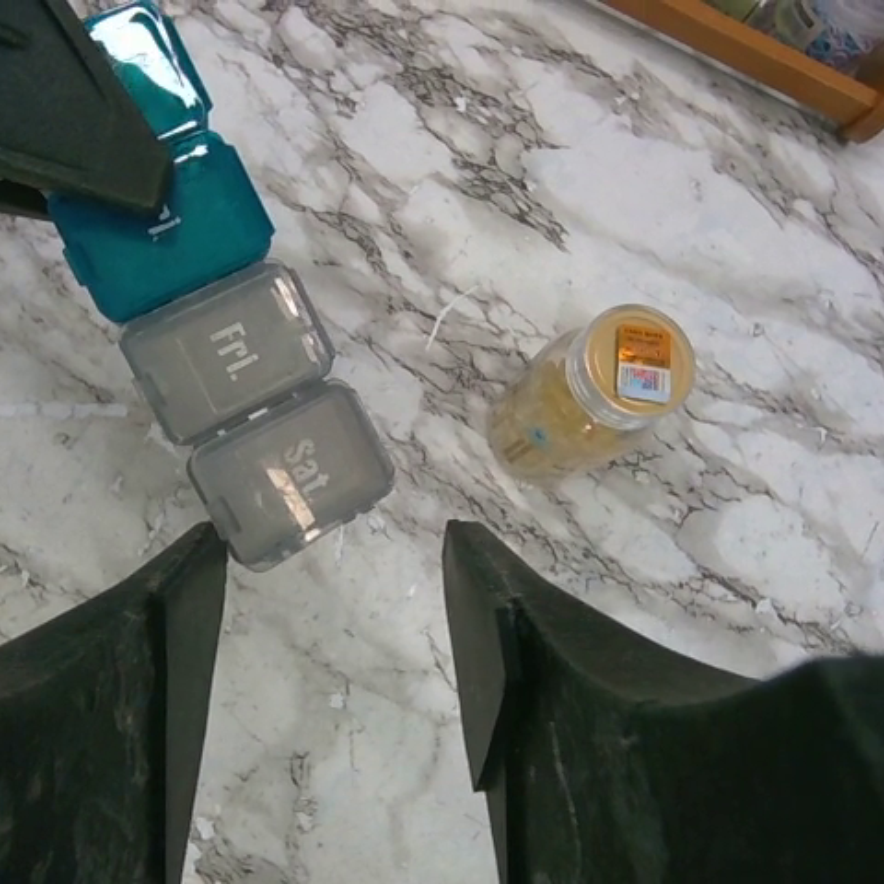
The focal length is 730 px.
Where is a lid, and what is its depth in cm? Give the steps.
Position in the image: (301, 468)
Edge pixels: (212, 518), (374, 432)
Apparent span = sqrt((374 - 212)**2 + (518 - 432)**2) = 183 px
Physical span ~ 3.8 cm
Distance = focal length * physical span / apparent span = 730 * 3.8 / 183 = 15.2 cm
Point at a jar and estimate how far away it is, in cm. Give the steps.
Position in the image: (588, 396)
Edge pixels: (559, 337), (621, 452)
Apparent span = sqrt((621 - 559)**2 + (452 - 337)**2) = 131 px
Physical span ~ 4.6 cm
Distance = focal length * physical span / apparent span = 730 * 4.6 / 131 = 25.6 cm
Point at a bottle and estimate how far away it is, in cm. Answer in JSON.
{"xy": [837, 32], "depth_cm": 35.5}
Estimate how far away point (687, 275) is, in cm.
35.4
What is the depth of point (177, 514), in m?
0.30
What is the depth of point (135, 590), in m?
0.10
